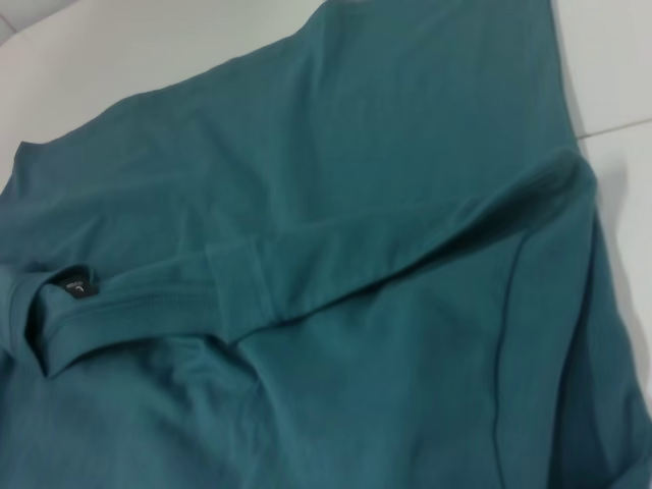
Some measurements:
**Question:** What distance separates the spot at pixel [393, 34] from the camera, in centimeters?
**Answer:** 46.2 centimeters.

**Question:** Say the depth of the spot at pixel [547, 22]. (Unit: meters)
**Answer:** 0.383 meters.

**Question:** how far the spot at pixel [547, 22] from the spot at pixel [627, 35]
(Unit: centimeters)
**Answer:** 5.4 centimeters.

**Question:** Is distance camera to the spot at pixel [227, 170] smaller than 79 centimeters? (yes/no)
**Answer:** Yes.

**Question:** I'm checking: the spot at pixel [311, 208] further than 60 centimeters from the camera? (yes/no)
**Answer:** No.

